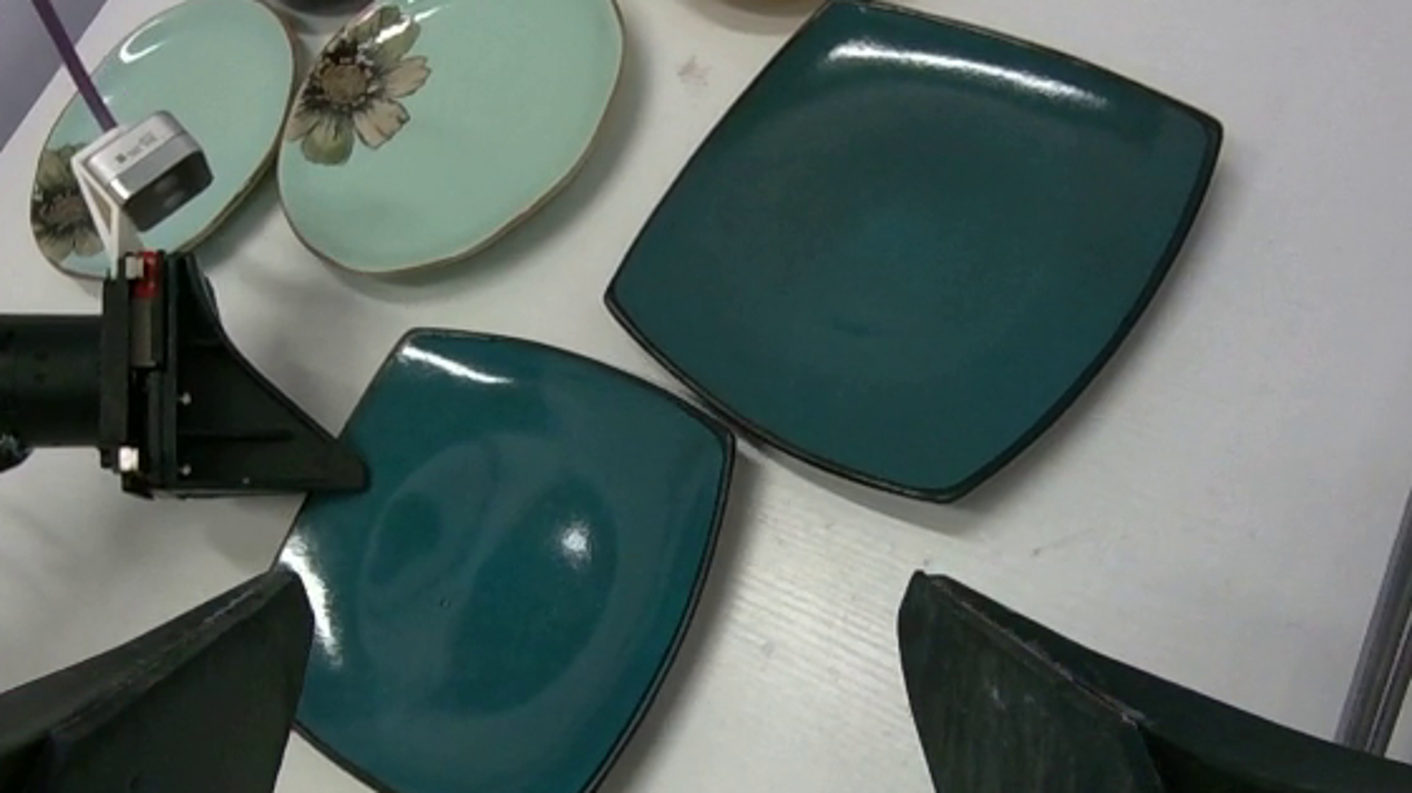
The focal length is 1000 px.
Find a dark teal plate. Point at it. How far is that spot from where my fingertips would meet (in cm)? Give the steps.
Where the fingertips would meet: pixel (598, 593), depth ≈ 14.9 cm
Dark teal plate: pixel (935, 217), depth ≈ 37.5 cm
Forward = object depth - fingertip depth = 37.5 - 14.9 = 22.6 cm
Right of the fingertips ≈ 12.8 cm
Down from the fingertips ≈ -11.0 cm
Total distance = sqrt(forward^2 + right^2 + down^2) = sqrt(22.6^2 + 12.8^2 + (-11.0)^2) = 28.2 cm
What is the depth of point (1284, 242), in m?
0.332
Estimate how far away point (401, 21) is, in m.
0.542
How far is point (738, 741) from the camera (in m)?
0.345
